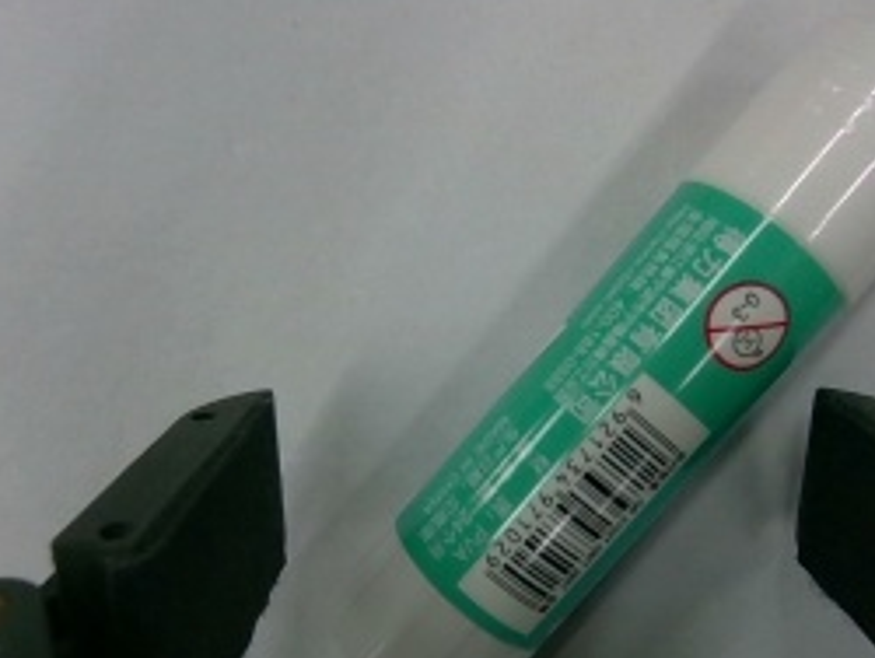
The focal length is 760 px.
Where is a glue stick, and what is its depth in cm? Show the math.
Pixel: (813, 190)
Endpoints: (583, 301), (725, 431)
Size in the image = √((725 - 583)² + (431 - 301)²) = 193 px
Actual size ≈ 2.3 cm
Distance = focal length · actual size / size in the image = 760 · 2.3 / 193 = 9.1 cm
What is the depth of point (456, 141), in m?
0.111
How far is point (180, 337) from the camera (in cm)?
11.5
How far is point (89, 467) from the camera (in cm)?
11.7
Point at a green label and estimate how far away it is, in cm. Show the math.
Pixel: (701, 316)
Endpoints: (451, 601), (775, 229)
Size in the image = √((775 - 451)² + (601 - 229)²) = 493 px
Actual size ≈ 5.7 cm
Distance = focal length · actual size / size in the image = 760 · 5.7 / 493 = 8.8 cm
